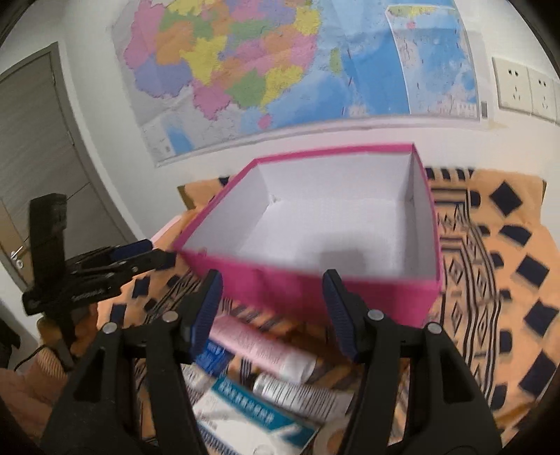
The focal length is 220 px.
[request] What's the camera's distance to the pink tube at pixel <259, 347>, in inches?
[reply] 7.5
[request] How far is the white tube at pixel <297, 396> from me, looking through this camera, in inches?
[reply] 5.8
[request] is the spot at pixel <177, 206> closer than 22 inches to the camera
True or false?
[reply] False.
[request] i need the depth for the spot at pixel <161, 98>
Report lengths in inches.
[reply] 19.2
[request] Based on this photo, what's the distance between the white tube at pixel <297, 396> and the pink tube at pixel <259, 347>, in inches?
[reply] 2.6
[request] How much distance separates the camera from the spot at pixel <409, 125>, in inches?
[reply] 10.7
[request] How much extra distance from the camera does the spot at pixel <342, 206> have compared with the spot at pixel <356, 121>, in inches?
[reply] 2.0
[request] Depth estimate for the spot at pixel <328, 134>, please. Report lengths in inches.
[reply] 14.1
